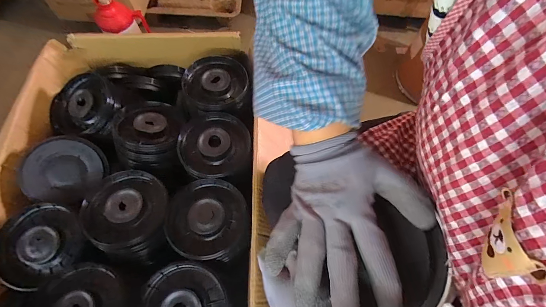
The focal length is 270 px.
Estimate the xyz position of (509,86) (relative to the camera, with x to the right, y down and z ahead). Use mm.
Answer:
(124, -35, 143)

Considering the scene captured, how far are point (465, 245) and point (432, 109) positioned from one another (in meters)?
0.098

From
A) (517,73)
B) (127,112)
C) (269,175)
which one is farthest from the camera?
(127,112)

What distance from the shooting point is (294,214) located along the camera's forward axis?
0.849 ft

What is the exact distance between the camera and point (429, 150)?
20.6cm

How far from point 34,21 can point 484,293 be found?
6.980 feet

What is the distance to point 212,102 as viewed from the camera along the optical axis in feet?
1.877

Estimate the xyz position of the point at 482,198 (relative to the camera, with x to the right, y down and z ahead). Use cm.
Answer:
(13.4, 2.9, 17.4)

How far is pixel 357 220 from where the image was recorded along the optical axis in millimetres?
229

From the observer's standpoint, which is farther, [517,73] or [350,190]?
[350,190]

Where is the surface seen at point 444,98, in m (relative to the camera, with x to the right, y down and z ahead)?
(0.115, -0.037, 0.184)

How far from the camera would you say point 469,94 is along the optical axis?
166 mm

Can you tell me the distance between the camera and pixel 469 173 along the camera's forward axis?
0.174 metres

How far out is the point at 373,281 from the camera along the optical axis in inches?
8.22

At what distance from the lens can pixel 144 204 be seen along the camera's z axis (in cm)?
50.3

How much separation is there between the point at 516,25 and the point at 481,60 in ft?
0.070

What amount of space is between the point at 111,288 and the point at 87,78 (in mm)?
438

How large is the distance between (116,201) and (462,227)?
49.7 cm

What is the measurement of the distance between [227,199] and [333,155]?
0.305 metres

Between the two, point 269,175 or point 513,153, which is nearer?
point 513,153

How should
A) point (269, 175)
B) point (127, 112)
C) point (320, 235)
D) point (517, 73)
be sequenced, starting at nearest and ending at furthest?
point (517, 73) → point (320, 235) → point (269, 175) → point (127, 112)

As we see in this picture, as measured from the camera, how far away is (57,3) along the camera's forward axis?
1.280m

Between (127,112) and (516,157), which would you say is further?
(127,112)
